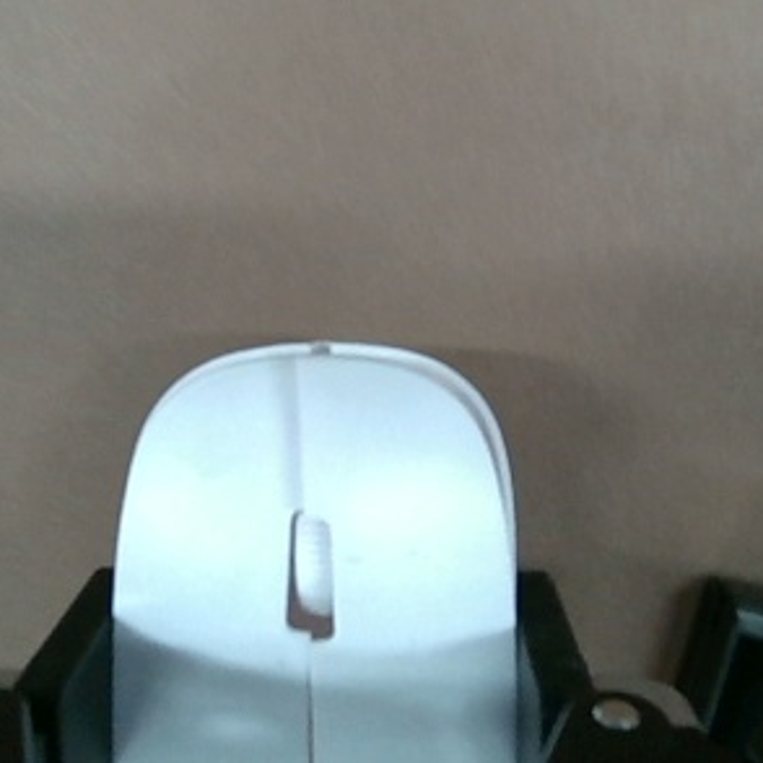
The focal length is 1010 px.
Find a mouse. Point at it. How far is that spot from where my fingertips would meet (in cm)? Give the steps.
Where the fingertips would meet: at (321, 656), depth ≈ 16.4 cm
Mouse: at (315, 665), depth ≈ 13.1 cm
Forward = object depth − fingertip depth = 13.1 − 16.4 = -3.3 cm
Right of the fingertips ≈ 0.1 cm
Down from the fingertips ≈ -1.1 cm
Distance = √(forward² + right² + down²) = √((-3.3)² + 0.1² + (-1.1)²) = 3.5 cm
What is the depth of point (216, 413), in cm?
13.7
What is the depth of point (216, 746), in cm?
13.0
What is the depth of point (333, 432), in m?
0.135
